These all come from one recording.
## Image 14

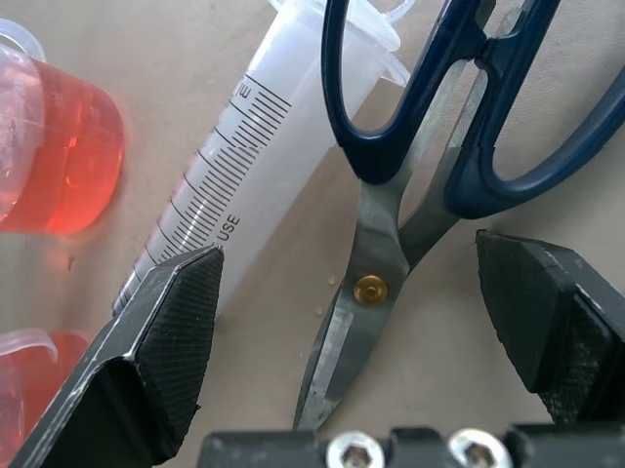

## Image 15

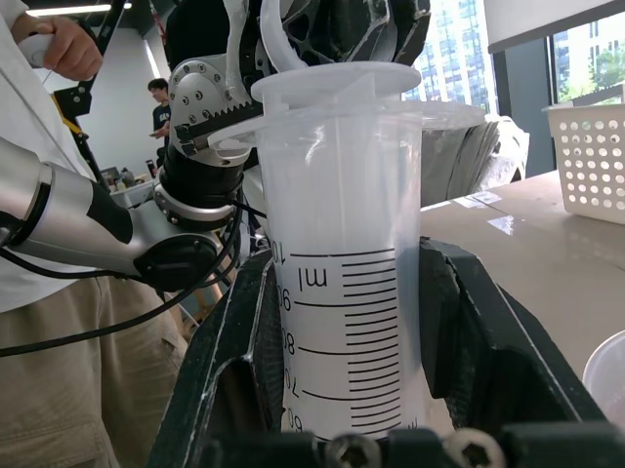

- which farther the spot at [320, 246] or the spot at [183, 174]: spot at [183, 174]
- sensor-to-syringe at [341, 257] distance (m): 0.078
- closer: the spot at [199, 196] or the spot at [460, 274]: spot at [460, 274]
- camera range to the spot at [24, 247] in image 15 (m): 0.257
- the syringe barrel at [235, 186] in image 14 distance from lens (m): 0.124
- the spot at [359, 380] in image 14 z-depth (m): 0.119
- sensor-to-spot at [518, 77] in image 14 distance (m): 0.084
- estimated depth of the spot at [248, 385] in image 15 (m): 0.063
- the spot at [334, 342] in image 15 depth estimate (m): 0.081
